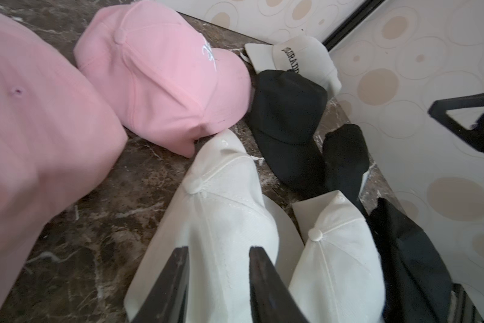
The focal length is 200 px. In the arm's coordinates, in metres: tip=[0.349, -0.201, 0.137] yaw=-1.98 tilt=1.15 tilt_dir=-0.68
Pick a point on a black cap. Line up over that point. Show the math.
Black cap: at (290, 101)
Spot straight below the gripper: (146, 273)
Gap right in the picture ~ 0.170 m
Gap up in the picture ~ 0.226 m
Picture right, in the arm's axes = (cos(yaw), sin(yaw)) = (cos(-1.98), sin(-1.98)) = (-0.398, -0.917)
Picture up, in the arm's axes = (-sin(yaw), cos(yaw)) = (0.917, -0.398)
Move = gap right * picture right + gap up * picture up = 0.170 * (-0.398, -0.917) + 0.226 * (0.917, -0.398) = (0.140, -0.246) m
Goal = tip + move = (0.349, -0.201) + (0.140, -0.246) = (0.489, -0.447) m
Length of the move = sqrt(0.140**2 + (-0.246)**2) = 0.283 m
Already lined up (within 0.02 m)? 0.283 >= 0.02, so no
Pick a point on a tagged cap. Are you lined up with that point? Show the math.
Tagged cap: at (175, 86)
Spot straight below the gripper: (146, 273)
Gap right in the picture ~ -0.019 m (as if seen from straight overhead; perspective puts the point's pixel right of the landing spot)
Gap up in the picture ~ 0.156 m
Picture right, in the arm's axes = (cos(yaw), sin(yaw)) = (cos(-1.98), sin(-1.98)) = (-0.398, -0.917)
Picture up, in the arm's axes = (-sin(yaw), cos(yaw)) = (0.917, -0.398)
Move = gap right * picture right + gap up * picture up = -0.019 * (-0.398, -0.917) + 0.156 * (0.917, -0.398) = (0.151, -0.045) m
Goal = tip + move = (0.349, -0.201) + (0.151, -0.045) = (0.500, -0.246) m
Length of the move = sqrt(0.151**2 + (-0.045)**2) = 0.158 m
Lined up (within 0.02 m)? 0.158 >= 0.02, so no
